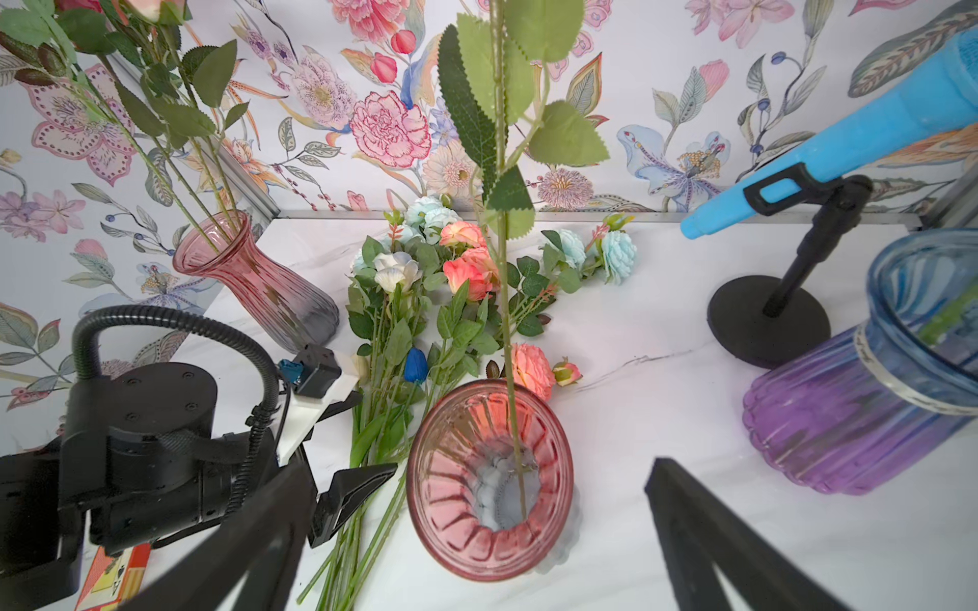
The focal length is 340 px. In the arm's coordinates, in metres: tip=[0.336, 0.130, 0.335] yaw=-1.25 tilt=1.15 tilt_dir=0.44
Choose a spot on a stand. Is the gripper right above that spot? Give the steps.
Stand: pixel (769, 322)
Where the gripper would land: (534, 533)
Gap right in the picture: about 0.263 m
Gap up in the picture: about 0.198 m
Picture right, in the arm's axes = (cos(yaw), sin(yaw)) = (cos(-1.25), sin(-1.25)) = (0.315, -0.949)
Picture up, in the arm's axes = (-sin(yaw), cos(yaw)) = (0.949, 0.315)
Move = gap right * picture right + gap up * picture up = 0.263 * (0.315, -0.949) + 0.198 * (0.949, 0.315) = (0.271, -0.187) m
Target = tip + move = (0.336, 0.130) + (0.271, -0.187) = (0.607, -0.057) m
Distance to move = sqrt(0.271^2 + (-0.187)^2) = 0.329 m
Lined up (within 0.02 m)? 0.329 >= 0.02, so no
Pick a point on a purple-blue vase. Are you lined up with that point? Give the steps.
Purple-blue vase: pixel (872, 403)
Where the gripper would land: (534, 533)
Gap right in the picture: about 0.229 m
Gap up in the picture: about 0.071 m
Picture right, in the arm's axes = (cos(yaw), sin(yaw)) = (cos(-1.25), sin(-1.25)) = (0.315, -0.949)
Picture up, in the arm's axes = (-sin(yaw), cos(yaw)) = (0.949, 0.315)
Move = gap right * picture right + gap up * picture up = 0.229 * (0.315, -0.949) + 0.071 * (0.949, 0.315) = (0.140, -0.195) m
Target = tip + move = (0.336, 0.130) + (0.140, -0.195) = (0.476, -0.065) m
Distance to move = sqrt(0.140^2 + (-0.195)^2) = 0.240 m
Lined up (within 0.02 m)? 0.240 >= 0.02, so no
